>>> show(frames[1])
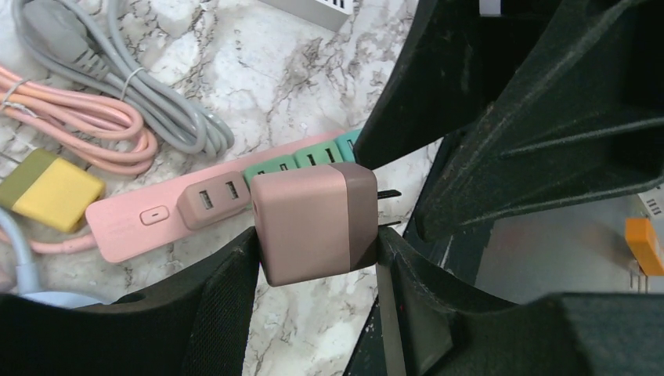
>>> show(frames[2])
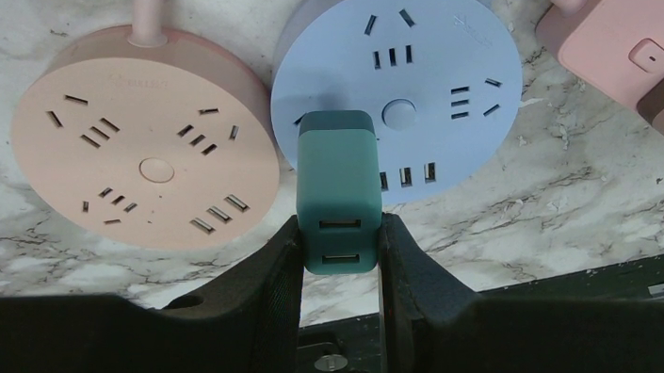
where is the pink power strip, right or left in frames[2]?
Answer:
Right
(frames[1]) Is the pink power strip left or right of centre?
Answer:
Left
